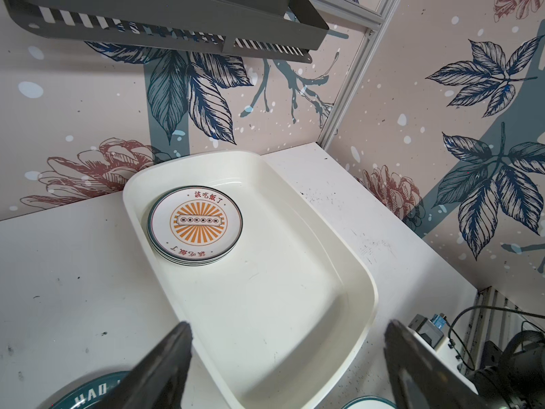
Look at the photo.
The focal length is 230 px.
Q: Point (154, 162) or the plastic bin located at (280, 301), farther from camera?
A: Point (154, 162)
Q: What is the depth separation between point (178, 185) and point (325, 86), the farther of the two?
A: Approximately 0.226 m
Q: From the camera's point of view, is point (479, 177) or point (219, 246) farther away?
A: Point (479, 177)
Q: Need the closer of point (440, 149) and point (265, 242) to the camera.
A: Point (265, 242)
Q: How far from the plastic bin located at (280, 301) is point (325, 86)?
A: Approximately 0.647 m
